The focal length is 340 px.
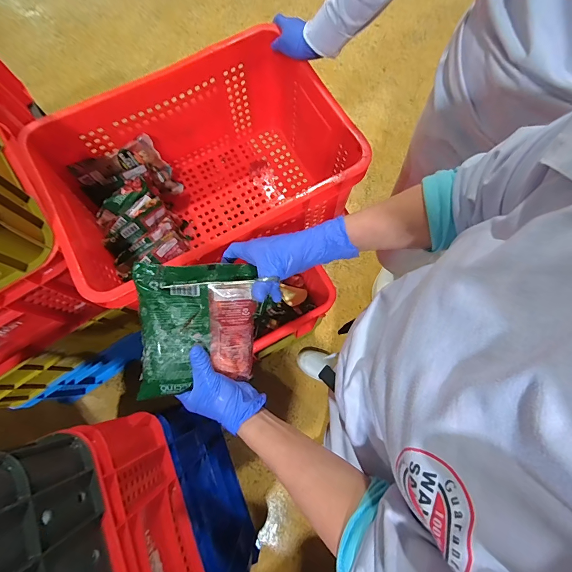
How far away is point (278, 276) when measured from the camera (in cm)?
39.5

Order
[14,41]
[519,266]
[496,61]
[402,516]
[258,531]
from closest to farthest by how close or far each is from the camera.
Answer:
[519,266]
[402,516]
[496,61]
[258,531]
[14,41]

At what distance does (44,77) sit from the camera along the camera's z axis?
1.434m

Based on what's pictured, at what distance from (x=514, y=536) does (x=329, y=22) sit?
2.125 ft

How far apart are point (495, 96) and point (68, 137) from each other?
2.216ft

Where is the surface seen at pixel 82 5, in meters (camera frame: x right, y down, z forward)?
(-0.931, -1.285, 1.550)

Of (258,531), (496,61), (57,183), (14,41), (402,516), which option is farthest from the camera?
(14,41)

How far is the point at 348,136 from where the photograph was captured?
0.591 m

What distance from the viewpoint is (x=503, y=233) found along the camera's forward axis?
0.240 meters

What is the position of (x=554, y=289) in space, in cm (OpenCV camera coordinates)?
(14.8, 0.2, 18.7)

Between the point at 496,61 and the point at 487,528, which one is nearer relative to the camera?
the point at 487,528

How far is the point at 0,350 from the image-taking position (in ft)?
2.163

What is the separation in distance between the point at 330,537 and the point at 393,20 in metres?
2.138

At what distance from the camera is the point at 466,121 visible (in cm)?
47.6

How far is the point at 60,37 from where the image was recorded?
1487 mm

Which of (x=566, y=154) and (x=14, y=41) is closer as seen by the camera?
(x=566, y=154)

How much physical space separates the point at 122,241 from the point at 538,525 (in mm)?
692

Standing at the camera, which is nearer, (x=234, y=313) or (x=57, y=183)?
(x=234, y=313)

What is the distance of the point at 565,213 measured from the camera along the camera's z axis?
0.195 meters

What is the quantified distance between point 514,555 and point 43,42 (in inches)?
83.26

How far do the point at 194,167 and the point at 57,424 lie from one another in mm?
1200

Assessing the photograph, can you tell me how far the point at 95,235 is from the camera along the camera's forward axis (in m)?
0.643

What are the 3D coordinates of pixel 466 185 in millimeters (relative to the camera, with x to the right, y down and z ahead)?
(174, -97, 327)
